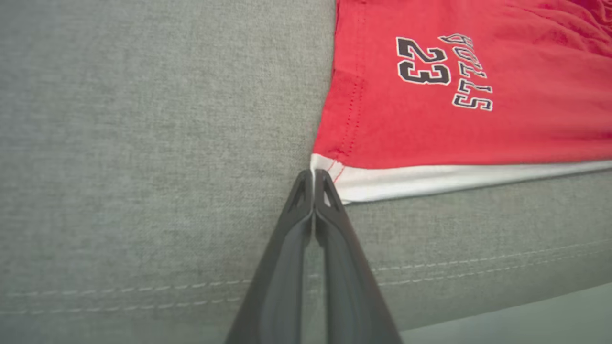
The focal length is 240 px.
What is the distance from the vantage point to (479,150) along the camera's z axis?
5.06 inches

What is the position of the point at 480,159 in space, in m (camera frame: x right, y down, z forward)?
(0.097, -0.003, 0.127)

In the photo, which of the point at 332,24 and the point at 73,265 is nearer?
the point at 73,265

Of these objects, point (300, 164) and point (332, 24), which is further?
point (332, 24)

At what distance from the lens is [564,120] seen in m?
0.141

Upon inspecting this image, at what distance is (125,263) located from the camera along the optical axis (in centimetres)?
8.2

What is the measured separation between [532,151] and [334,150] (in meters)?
0.124

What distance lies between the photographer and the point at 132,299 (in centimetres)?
8.0

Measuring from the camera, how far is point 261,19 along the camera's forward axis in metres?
0.130

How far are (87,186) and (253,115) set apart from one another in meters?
0.070

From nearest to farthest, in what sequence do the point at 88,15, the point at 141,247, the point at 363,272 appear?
the point at 363,272
the point at 141,247
the point at 88,15

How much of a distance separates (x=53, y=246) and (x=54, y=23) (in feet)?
0.360

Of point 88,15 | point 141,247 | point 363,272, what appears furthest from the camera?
point 88,15

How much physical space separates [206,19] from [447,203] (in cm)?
15.7

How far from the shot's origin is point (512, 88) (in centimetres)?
14.6

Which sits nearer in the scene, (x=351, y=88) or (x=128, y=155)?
(x=128, y=155)

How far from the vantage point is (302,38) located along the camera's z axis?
13.0cm

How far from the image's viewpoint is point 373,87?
0.418 ft

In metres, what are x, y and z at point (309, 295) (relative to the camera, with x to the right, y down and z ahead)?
(0.002, 0.054, 0.095)

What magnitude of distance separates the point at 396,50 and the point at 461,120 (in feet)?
0.184

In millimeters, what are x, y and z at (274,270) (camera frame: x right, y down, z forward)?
(-8, 27, 61)

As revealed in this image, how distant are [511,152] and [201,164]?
0.167m

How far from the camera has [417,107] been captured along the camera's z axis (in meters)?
0.127
